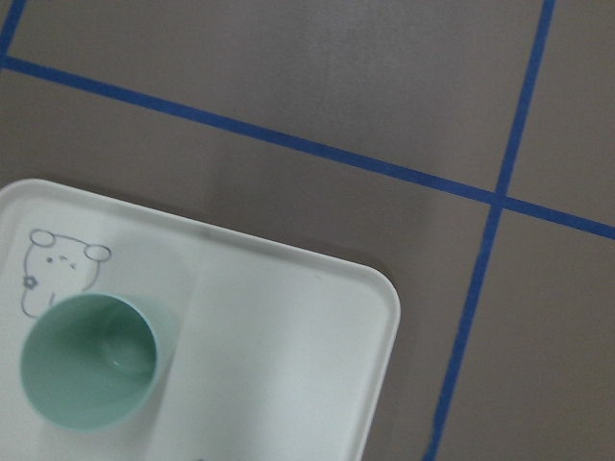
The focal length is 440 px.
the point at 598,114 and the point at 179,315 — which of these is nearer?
the point at 179,315

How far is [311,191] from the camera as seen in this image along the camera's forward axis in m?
0.341

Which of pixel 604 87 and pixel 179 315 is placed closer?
pixel 179 315

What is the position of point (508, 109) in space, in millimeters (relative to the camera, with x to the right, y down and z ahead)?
(161, -96, 355)

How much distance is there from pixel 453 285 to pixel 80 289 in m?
0.279

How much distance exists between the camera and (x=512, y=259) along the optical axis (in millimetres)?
348

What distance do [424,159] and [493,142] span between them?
0.058 meters

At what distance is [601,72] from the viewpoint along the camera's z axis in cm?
36.2

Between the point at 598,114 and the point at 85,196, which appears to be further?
the point at 598,114

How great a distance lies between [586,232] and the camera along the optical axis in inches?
13.90

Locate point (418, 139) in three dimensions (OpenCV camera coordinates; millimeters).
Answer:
(87, -70, 349)

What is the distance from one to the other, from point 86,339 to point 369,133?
0.833 feet

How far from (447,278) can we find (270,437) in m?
0.179

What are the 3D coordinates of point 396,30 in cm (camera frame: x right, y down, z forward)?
(7.1, -15.9, 35.4)

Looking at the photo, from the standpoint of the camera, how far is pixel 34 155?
0.330 metres

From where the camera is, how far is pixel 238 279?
1.085 ft

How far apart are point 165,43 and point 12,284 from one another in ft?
0.696

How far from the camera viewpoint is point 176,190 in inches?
13.18

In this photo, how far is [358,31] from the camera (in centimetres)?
35.2

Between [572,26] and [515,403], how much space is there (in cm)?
30.8

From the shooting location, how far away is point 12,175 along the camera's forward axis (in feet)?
1.075
